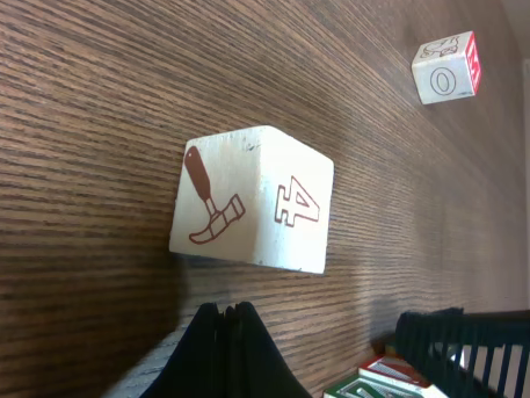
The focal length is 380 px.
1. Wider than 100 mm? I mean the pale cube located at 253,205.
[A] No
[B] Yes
A
